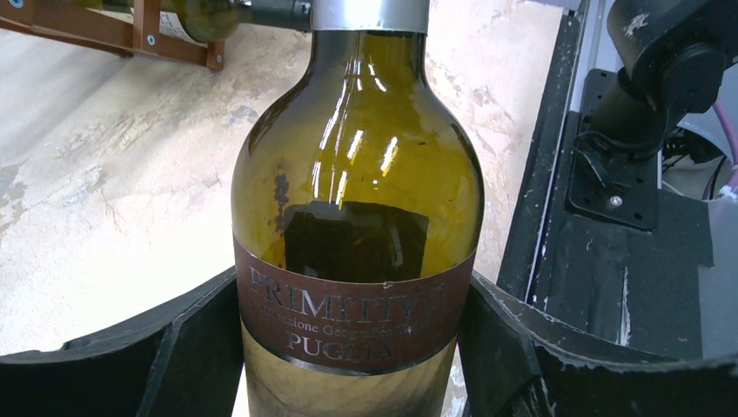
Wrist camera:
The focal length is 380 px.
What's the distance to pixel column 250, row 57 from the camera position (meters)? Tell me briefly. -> The camera is separated from pixel column 250, row 57 by 0.433 m.
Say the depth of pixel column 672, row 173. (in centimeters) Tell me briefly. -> In camera coordinates, pixel column 672, row 173 has a depth of 37.3 cm.
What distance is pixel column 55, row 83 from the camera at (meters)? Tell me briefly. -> Measured from the camera, pixel column 55, row 83 is 0.406 m away.
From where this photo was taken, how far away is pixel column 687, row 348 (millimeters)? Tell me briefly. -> Pixel column 687, row 348 has a depth from the camera of 251 mm.
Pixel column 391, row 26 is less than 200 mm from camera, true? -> yes
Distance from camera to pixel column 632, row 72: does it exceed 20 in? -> no
